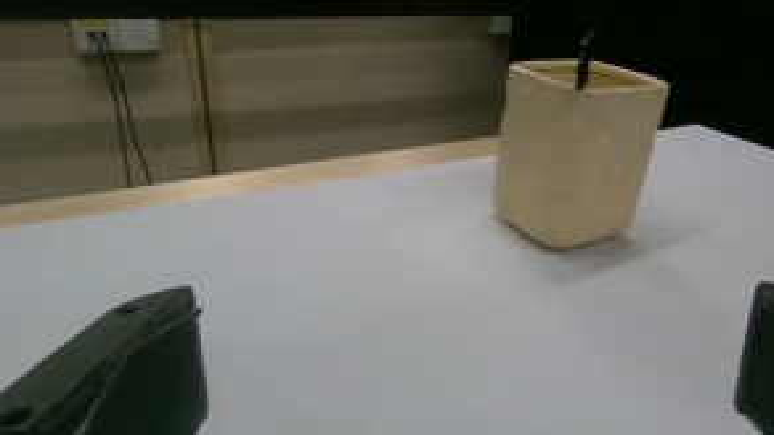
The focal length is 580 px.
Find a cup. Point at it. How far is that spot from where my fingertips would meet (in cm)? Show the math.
Where the fingertips would meet: pixel (463, 308), depth ≈ 11.4 cm
Cup: pixel (579, 152), depth ≈ 34.6 cm
Ahead = object depth − fingertip depth = 34.6 − 11.4 = 23.2 cm
Right of the fingertips ≈ 9.0 cm
Down from the fingertips ≈ -7.9 cm
Straight-line distance = √(ahead² + right² + down²) = √(23.2² + 9.0² + (-7.9)²) = 26.1 cm
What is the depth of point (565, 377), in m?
0.276
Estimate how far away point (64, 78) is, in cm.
123.8
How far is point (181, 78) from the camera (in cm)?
137.8
